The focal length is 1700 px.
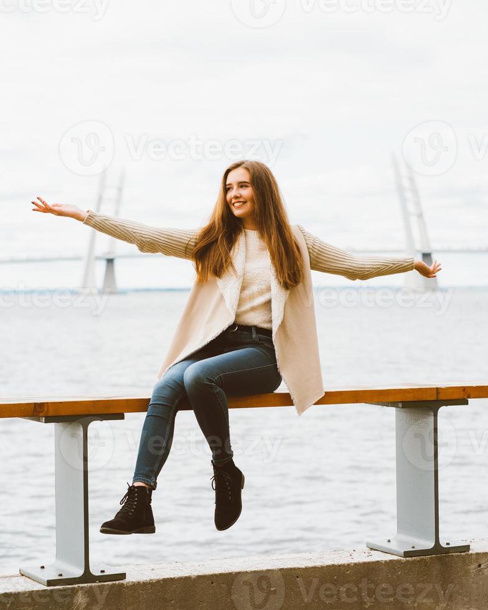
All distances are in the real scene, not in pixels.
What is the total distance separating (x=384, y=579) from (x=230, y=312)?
2.71ft

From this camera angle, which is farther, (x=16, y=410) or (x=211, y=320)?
(x=211, y=320)

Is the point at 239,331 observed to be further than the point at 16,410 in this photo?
Yes

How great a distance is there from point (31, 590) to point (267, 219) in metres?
1.43

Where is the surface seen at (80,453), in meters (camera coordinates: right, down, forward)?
(-0.39, 0.35, 4.00)

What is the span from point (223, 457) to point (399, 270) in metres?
1.06

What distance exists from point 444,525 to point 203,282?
9.53m

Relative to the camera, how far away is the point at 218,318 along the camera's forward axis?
4.65 meters

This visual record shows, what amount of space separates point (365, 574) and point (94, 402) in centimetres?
90

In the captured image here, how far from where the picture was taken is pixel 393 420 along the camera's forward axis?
2656cm

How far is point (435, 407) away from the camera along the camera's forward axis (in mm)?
4650

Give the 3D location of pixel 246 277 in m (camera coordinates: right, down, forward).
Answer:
(0.01, -0.08, 4.76)

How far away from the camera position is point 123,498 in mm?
4079

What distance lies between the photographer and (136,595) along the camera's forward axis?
403cm

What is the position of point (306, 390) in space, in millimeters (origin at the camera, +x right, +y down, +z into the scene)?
(165, 226, 4481)

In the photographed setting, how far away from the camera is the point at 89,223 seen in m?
4.48

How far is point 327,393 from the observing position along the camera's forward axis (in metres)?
4.44

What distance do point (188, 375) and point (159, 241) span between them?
54cm

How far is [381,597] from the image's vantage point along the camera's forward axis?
4388 millimetres

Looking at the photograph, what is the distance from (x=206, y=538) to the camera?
1265 cm
